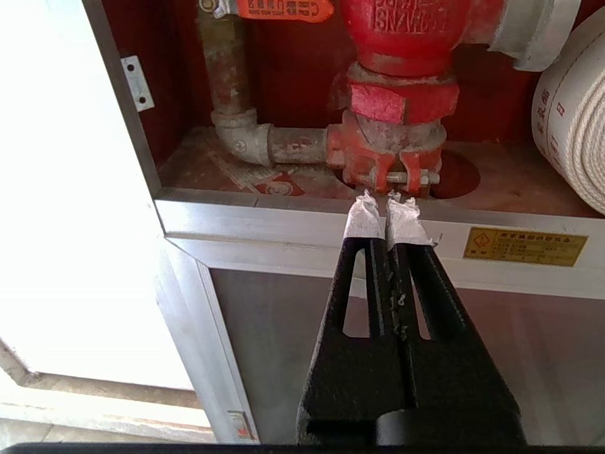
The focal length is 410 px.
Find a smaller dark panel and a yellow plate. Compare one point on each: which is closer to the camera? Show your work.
Smaller dark panel: at (510, 352), depth ≈ 42.5 cm
Yellow plate: at (524, 246), depth ≈ 33.0 cm
Depths: 33.0 < 42.5
Answer: yellow plate
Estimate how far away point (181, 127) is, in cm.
43.1
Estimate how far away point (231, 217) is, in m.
0.348
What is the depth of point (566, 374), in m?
0.438
